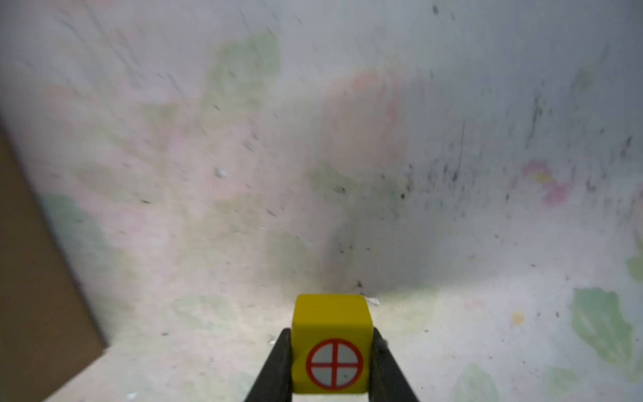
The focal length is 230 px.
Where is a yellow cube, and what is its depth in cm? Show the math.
Pixel: (331, 335)
Endpoints: (291, 344), (371, 344)
Apparent size = 371 - 291 = 80 px
Actual size ~ 2.9 cm
Distance from the camera = focal length * actual size / apparent size = 230 * 2.9 / 80 = 8.3 cm
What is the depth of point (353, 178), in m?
0.115
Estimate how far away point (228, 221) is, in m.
0.119
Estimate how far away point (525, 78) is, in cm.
10.7
